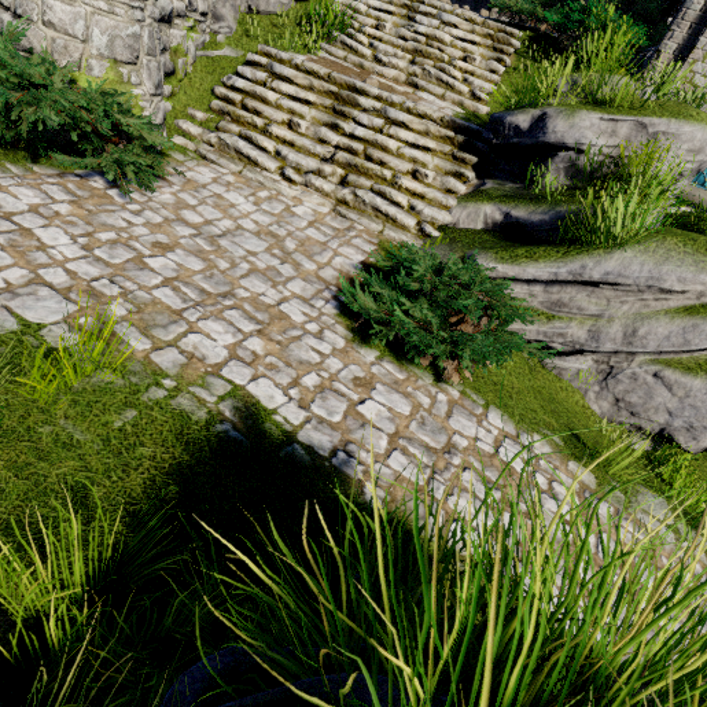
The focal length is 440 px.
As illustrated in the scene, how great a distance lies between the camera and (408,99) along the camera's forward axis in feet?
29.3

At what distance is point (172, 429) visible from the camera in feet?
10.3

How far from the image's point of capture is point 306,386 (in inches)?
160

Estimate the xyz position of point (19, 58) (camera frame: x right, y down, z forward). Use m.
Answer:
(-3.73, -3.29, 4.78)

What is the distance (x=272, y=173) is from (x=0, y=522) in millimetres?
6331

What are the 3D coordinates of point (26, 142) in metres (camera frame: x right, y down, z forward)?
(-4.29, -2.77, 5.60)

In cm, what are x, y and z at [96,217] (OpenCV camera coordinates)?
(-291, -154, 486)

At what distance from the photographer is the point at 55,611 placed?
202 centimetres

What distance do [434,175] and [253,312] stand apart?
462 centimetres

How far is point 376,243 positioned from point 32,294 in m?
4.49

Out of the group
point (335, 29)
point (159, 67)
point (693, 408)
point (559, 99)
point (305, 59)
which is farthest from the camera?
point (335, 29)

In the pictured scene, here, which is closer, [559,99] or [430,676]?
[430,676]

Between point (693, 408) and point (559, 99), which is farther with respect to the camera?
point (559, 99)

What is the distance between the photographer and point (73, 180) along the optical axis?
5.29 meters

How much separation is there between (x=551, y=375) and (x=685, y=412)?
1.61m

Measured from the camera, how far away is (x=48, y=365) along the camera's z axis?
2949mm

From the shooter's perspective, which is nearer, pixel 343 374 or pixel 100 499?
pixel 100 499

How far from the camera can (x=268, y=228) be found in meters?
6.19

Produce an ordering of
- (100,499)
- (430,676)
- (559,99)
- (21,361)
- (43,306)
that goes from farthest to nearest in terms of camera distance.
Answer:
1. (559,99)
2. (43,306)
3. (21,361)
4. (100,499)
5. (430,676)

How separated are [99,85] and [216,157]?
1965mm

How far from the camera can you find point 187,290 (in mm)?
4473

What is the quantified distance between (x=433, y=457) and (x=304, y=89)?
24.3ft

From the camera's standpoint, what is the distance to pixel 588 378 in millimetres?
6235
